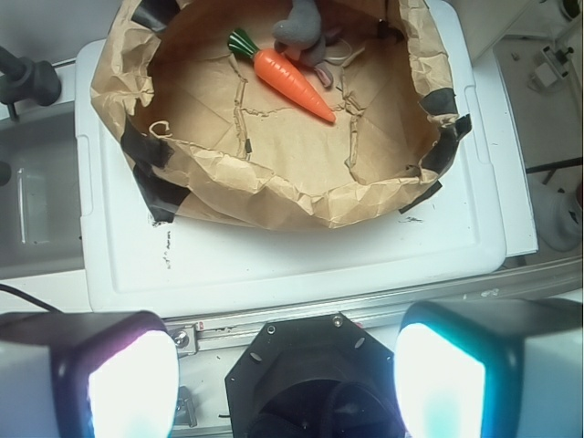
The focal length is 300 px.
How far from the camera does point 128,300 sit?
0.923ft

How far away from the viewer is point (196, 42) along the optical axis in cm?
29.1

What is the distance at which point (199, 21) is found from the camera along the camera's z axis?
0.278 meters

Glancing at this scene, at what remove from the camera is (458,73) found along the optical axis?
29.6cm

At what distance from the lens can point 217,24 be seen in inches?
11.15

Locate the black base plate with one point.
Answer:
(310, 374)

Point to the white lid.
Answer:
[275,265]

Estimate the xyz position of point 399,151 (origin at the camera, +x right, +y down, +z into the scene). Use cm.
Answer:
(11.5, -6.8, 28.0)

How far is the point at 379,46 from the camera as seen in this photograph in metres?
0.285

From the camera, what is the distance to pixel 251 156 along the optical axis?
0.944 feet

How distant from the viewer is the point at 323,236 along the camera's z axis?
11.27 inches
